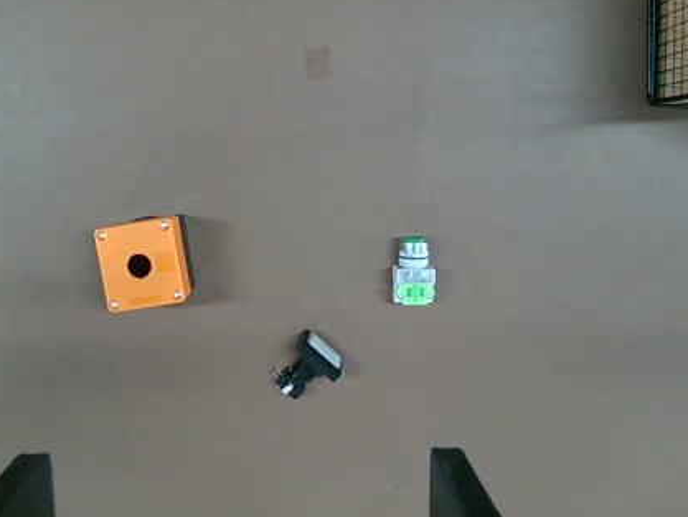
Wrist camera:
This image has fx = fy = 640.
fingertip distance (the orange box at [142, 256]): 0.43 m
